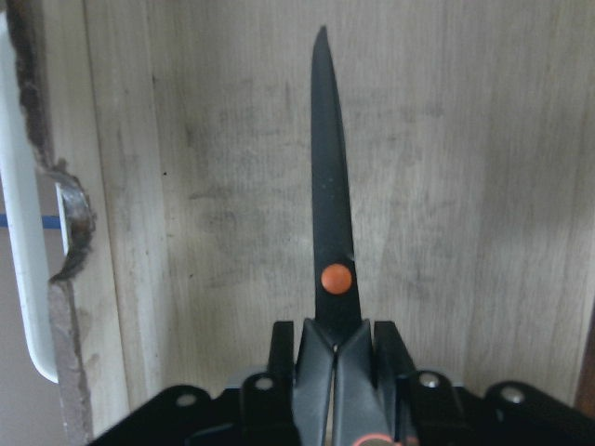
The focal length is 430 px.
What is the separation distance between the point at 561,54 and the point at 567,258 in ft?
0.313

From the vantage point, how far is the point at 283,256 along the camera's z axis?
0.214 meters

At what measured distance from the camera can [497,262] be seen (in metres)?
0.210

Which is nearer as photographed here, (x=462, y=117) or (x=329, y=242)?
(x=329, y=242)

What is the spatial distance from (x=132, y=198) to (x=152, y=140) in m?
0.029

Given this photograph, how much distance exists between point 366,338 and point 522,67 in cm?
14.2

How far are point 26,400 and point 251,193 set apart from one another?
27.8cm

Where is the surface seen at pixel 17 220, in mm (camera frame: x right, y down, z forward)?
(-126, -1, 189)

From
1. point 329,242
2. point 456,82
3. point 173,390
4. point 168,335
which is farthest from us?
point 168,335

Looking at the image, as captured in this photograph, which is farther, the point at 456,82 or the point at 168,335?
the point at 168,335

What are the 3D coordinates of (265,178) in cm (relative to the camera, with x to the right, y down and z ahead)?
(-1.7, -2.1, 20.6)

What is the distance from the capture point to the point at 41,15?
145 mm

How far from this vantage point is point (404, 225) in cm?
20.7

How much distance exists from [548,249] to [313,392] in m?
0.140

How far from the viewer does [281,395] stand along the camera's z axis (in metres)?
0.109

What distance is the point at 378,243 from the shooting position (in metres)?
0.209

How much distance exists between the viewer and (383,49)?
19.1 centimetres

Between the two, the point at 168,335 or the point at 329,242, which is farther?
the point at 168,335

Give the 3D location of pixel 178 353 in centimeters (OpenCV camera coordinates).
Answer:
(-6.4, 6.8, 22.2)

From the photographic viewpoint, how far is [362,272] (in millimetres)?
213

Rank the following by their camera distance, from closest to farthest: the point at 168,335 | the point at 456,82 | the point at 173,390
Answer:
the point at 173,390, the point at 456,82, the point at 168,335

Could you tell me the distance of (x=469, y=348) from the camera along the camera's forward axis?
21.9 centimetres

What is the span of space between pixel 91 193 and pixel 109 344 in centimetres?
6.4
